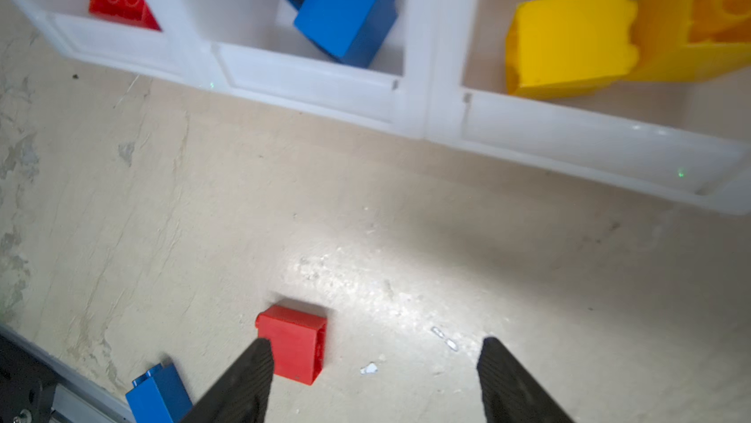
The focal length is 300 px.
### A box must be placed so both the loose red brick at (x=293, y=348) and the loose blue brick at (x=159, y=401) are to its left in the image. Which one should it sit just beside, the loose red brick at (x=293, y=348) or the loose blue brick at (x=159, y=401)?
the loose red brick

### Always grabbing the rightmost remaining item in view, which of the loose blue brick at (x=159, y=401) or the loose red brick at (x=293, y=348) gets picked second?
the loose blue brick

